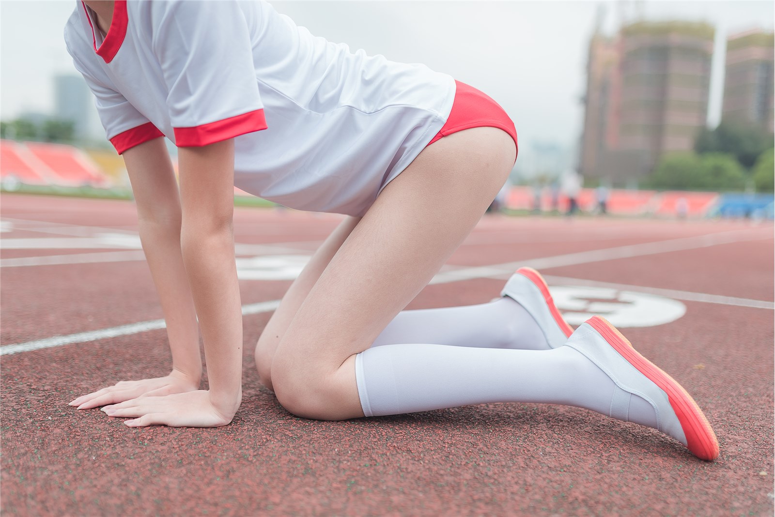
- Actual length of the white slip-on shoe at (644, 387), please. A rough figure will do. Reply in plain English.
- Somewhere around 22 cm.
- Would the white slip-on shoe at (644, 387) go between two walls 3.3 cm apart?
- no
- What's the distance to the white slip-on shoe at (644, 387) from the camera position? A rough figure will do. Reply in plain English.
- Maybe 102 cm.
